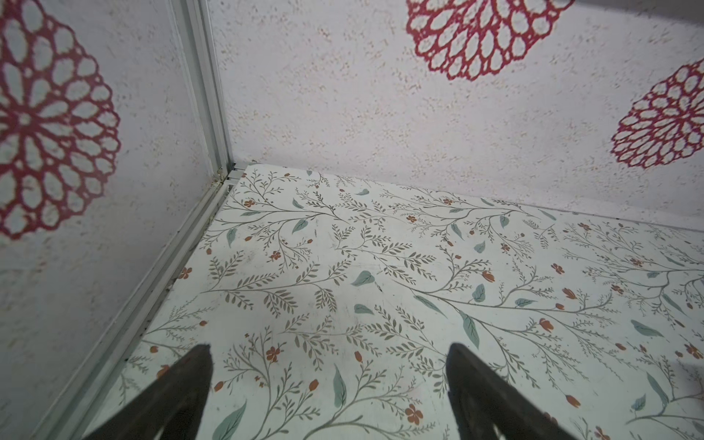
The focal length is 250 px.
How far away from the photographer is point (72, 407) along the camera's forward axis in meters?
0.203

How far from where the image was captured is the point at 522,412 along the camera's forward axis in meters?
0.061

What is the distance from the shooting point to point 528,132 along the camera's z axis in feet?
1.299

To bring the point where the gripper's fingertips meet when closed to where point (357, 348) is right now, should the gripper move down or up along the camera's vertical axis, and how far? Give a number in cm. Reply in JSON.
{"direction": "down", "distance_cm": 7.1}

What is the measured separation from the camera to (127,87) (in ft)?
0.917

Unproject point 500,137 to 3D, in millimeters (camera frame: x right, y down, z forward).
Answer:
(273, -124, 405)

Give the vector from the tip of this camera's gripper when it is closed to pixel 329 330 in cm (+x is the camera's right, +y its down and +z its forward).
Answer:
(-0.6, 5.9, 15.9)

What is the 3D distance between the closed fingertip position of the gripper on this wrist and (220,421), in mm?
171

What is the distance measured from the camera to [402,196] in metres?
0.417

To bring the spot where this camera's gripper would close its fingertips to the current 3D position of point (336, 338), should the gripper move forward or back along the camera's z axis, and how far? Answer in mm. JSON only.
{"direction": "forward", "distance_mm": 154}

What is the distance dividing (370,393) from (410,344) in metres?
0.061

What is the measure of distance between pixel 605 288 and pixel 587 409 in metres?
0.174

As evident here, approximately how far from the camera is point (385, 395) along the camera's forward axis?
220 mm

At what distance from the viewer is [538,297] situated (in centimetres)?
30.4

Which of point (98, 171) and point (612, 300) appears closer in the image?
point (98, 171)

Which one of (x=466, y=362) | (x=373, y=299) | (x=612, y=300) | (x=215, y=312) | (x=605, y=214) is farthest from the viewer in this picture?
(x=605, y=214)

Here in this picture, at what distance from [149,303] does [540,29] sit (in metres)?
0.556

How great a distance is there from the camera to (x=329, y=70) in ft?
1.192

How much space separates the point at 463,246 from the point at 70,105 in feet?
1.525

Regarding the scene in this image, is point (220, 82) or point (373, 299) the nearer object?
point (373, 299)

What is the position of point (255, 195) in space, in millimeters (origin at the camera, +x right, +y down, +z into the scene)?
(-123, -32, 382)

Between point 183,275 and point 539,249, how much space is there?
0.483 m

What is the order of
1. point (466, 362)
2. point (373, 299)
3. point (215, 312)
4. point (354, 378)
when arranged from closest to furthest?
point (466, 362)
point (354, 378)
point (215, 312)
point (373, 299)

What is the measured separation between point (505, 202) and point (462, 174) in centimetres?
8.5

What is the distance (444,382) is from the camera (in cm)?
23.1

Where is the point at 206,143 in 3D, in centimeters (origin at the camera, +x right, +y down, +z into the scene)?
(-22.3, -12.1, 43.1)

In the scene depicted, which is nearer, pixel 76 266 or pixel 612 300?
pixel 76 266
